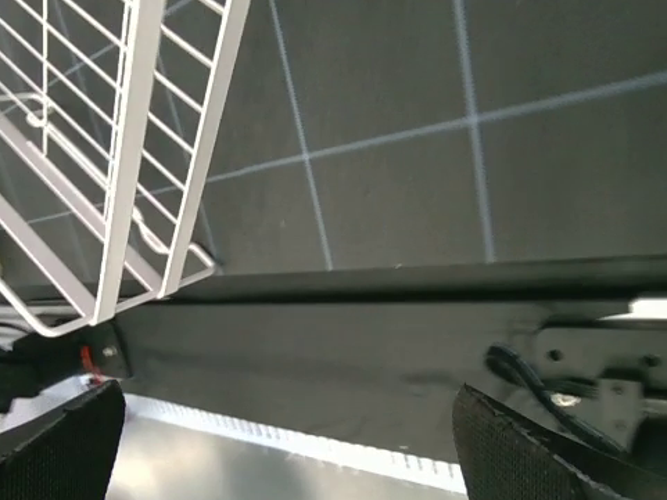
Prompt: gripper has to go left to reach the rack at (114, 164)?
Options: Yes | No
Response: Yes

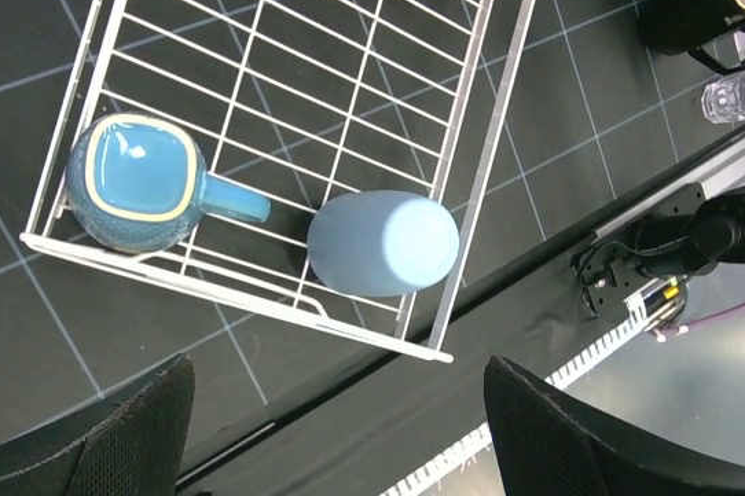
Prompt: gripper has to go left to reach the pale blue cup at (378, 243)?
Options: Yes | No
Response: No

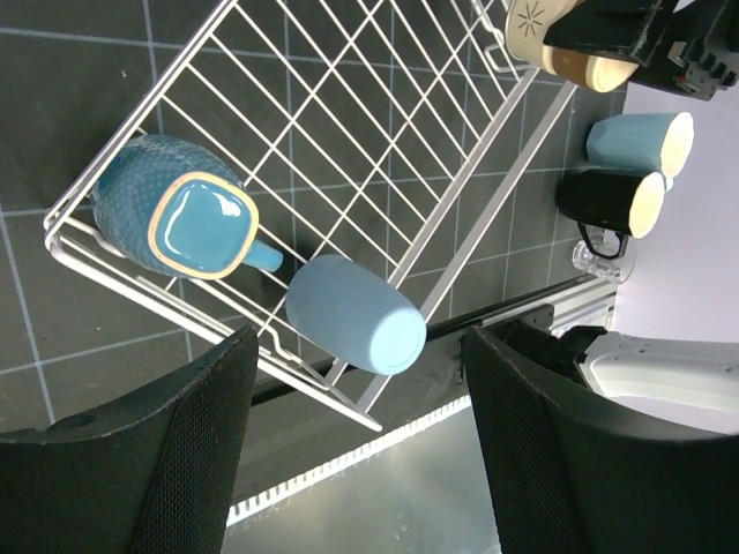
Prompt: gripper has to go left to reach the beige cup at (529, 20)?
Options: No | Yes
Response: No

